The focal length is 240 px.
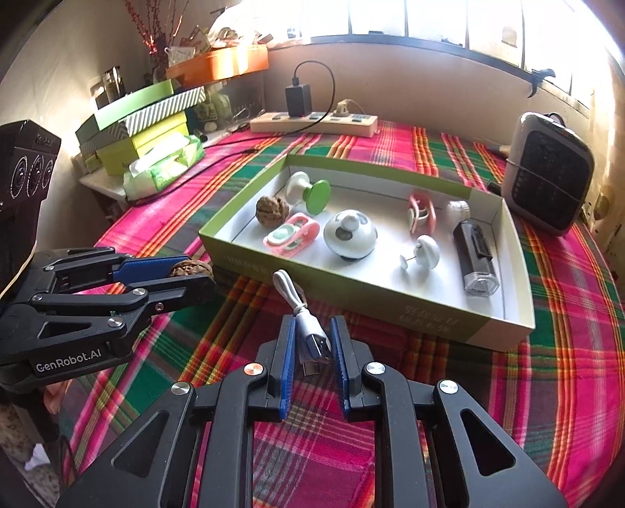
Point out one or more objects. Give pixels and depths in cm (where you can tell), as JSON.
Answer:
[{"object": "box", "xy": [429, 317], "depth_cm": 12.3}, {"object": "white round gadget", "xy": [350, 233], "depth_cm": 17.6}, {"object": "black torch", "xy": [474, 254], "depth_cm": 15.0}, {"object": "short white USB cable", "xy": [301, 313]}]

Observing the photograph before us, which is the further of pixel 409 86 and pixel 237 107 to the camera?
pixel 237 107

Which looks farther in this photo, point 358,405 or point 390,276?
point 390,276

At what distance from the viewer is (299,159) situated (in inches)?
9.76

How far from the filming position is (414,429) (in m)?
0.05

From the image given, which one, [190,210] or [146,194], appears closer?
[190,210]

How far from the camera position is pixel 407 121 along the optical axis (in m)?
0.46

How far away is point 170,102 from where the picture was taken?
336mm

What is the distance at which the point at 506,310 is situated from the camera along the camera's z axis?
0.439 ft

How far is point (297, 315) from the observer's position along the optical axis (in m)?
0.12

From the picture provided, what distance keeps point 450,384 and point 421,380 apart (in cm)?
6.5

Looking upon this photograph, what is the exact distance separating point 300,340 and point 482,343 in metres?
0.12

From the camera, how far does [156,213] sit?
0.27m

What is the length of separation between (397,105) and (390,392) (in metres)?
0.58

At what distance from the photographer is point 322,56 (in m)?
0.43

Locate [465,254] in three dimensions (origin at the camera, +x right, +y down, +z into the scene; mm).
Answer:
(120, -6, 159)

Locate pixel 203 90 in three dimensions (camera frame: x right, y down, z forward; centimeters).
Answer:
(-24.2, -38.8, 40.1)

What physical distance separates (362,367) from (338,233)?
113 mm
